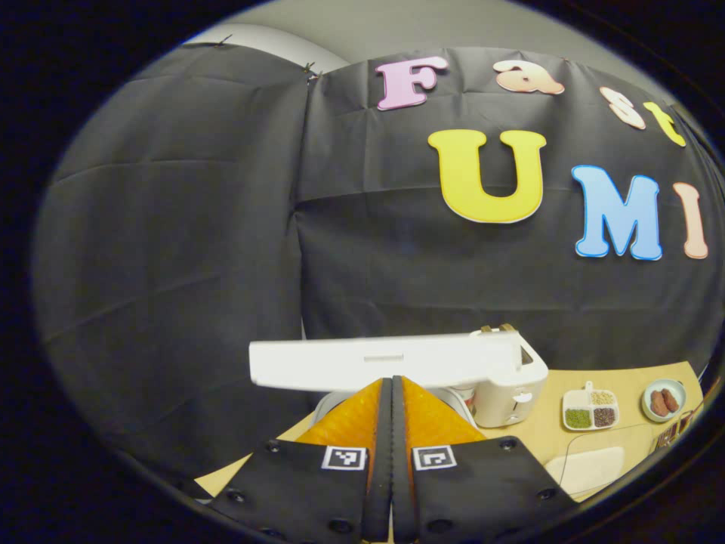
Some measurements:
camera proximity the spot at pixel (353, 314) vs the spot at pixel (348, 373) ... The spot at pixel (348, 373)
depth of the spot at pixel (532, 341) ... 58.2 cm
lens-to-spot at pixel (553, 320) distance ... 54.1 cm
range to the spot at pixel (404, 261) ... 74.5 cm
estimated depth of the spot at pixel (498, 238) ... 60.1 cm
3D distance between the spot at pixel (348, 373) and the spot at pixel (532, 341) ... 68.8 cm
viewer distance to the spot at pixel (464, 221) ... 63.8 cm
